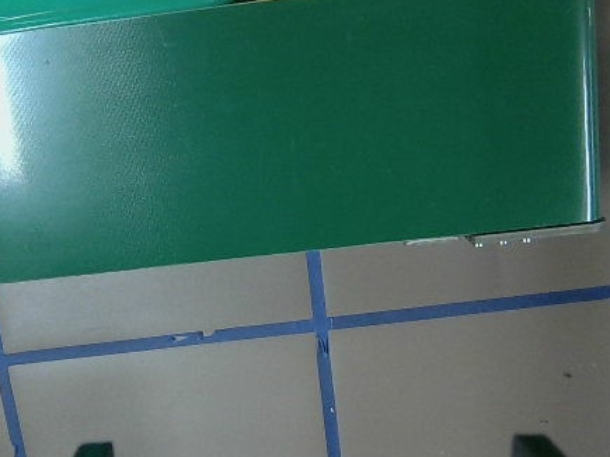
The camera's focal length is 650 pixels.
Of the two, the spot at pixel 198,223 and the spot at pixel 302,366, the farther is the spot at pixel 302,366.
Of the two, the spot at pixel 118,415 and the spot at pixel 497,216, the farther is the spot at pixel 118,415.
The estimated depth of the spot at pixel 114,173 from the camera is 387 millimeters.
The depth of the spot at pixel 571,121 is 390 millimeters.
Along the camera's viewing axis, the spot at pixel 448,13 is 375 millimeters out.
